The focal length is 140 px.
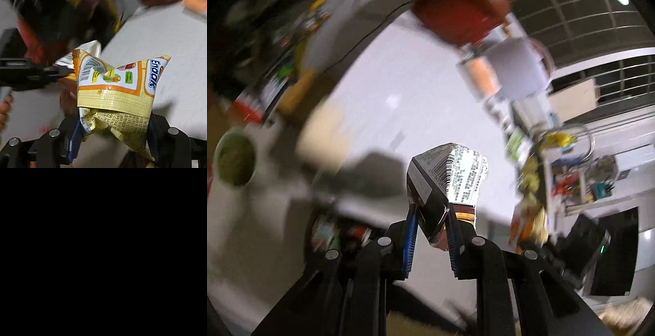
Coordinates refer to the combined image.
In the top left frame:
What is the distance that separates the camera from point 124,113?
93 millimetres

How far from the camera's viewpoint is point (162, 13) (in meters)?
0.384

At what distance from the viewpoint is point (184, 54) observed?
10.03 inches

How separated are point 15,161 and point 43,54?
1.125 meters

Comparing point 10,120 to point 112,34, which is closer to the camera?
point 112,34

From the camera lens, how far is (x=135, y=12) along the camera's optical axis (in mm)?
479

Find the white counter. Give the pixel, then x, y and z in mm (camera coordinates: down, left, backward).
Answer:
(205, 76), at (-8, -176, -201)

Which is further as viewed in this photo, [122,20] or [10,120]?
[10,120]

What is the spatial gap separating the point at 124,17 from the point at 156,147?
2.918ft

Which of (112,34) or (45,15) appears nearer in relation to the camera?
(45,15)

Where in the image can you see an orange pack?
(203,1)

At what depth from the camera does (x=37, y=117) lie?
52.63 inches

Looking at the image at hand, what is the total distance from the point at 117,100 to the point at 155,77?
33mm

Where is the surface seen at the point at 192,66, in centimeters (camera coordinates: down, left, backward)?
(-3.0, -16.6, -22.8)

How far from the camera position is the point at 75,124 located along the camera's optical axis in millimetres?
93

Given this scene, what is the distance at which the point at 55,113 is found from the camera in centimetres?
145.4

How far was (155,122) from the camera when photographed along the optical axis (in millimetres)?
92

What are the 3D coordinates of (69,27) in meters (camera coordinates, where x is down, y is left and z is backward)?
(-0.241, 0.151, -0.566)

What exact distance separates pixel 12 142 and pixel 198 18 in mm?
424

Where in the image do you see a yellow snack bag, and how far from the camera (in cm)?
[115, 93], 9.3 cm
